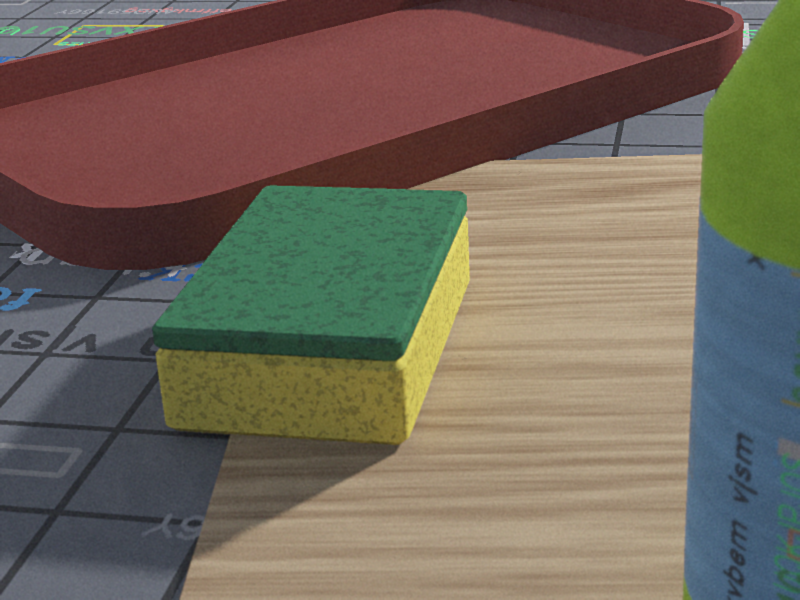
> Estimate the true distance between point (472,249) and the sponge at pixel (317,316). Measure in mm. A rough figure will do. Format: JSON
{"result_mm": 111}
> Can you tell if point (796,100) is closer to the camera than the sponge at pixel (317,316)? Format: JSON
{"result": true}
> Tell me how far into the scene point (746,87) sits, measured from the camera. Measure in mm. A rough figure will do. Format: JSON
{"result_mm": 205}
